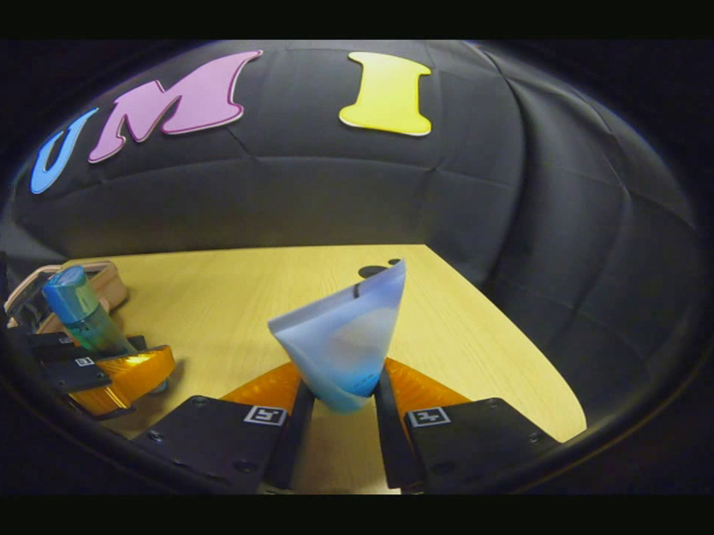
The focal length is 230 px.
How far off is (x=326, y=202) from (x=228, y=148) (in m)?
0.221

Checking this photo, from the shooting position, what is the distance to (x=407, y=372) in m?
0.114

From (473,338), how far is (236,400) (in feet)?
0.841

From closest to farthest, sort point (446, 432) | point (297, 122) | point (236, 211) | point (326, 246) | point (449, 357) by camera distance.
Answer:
point (446, 432) < point (449, 357) < point (297, 122) < point (236, 211) < point (326, 246)

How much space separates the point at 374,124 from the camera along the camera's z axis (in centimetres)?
30.7

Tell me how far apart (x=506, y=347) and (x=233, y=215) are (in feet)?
1.634

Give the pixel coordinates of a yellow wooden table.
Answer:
(222,298)

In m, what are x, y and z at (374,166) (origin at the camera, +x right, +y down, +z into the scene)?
(0.034, -0.204, 0.357)

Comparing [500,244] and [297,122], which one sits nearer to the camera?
[297,122]

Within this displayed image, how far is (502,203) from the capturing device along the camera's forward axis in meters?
0.447

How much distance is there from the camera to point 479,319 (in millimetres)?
267

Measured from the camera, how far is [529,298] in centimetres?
47.4

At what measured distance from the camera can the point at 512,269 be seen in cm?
53.1

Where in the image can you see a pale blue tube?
(345, 338)

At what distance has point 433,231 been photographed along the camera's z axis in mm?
477

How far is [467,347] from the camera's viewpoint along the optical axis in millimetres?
219

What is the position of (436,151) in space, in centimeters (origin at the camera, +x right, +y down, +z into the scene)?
(15.6, -25.5, 34.8)

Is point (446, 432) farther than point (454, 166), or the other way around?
point (454, 166)

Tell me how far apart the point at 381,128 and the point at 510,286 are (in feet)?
1.873
